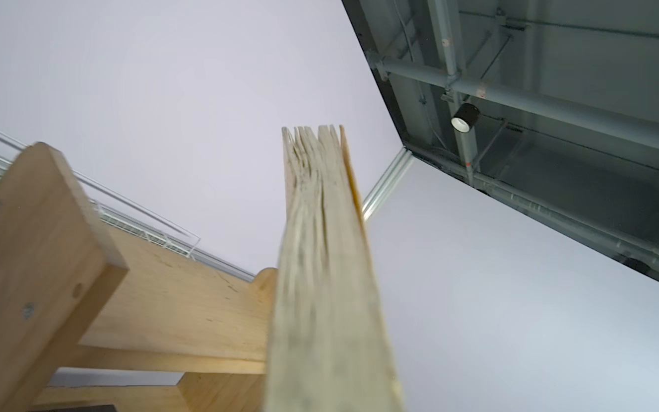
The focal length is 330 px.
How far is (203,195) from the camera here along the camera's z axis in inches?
24.26

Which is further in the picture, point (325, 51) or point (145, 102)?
point (325, 51)

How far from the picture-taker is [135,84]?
469mm

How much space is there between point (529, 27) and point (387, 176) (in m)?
2.561

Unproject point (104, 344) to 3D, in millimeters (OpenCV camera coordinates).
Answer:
(-140, 80, 198)

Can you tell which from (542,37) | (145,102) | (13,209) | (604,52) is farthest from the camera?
(542,37)

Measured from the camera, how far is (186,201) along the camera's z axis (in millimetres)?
596

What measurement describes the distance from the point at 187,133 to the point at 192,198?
11.5 cm

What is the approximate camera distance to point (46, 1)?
376 millimetres

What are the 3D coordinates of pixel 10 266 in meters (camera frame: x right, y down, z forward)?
(-0.216, 0.038, 0.213)

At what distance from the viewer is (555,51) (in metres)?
2.785

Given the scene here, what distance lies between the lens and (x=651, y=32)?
2.264m

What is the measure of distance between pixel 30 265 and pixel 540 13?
330.6cm

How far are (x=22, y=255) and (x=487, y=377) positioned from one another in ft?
2.779

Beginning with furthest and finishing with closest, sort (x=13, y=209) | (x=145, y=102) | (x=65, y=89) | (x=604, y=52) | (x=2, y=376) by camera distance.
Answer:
(x=604, y=52) → (x=145, y=102) → (x=65, y=89) → (x=13, y=209) → (x=2, y=376)

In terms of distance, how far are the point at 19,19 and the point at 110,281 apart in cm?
38.1

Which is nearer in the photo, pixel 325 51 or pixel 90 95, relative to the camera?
pixel 90 95

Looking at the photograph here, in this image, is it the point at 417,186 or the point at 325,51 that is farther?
the point at 417,186

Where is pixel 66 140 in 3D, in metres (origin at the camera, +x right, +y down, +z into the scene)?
(-0.359, -0.084, 0.437)

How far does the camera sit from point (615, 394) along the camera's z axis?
67.9 cm

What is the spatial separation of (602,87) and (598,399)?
285.8cm

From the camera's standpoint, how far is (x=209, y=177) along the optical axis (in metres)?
0.611

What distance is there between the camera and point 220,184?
0.634 meters
